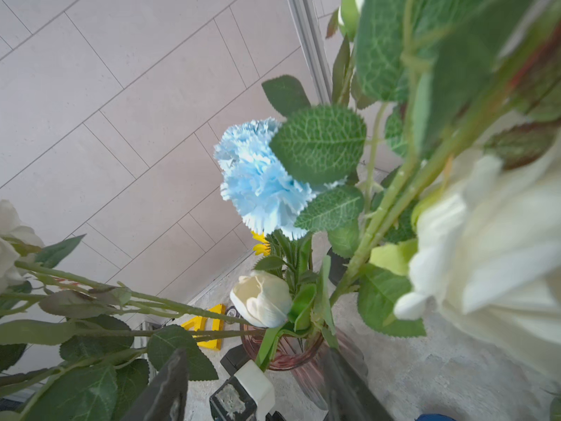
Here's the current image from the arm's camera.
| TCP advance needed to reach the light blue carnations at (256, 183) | 0.054 metres |
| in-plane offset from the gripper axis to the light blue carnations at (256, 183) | 0.001 metres left / 0.049 metres up |
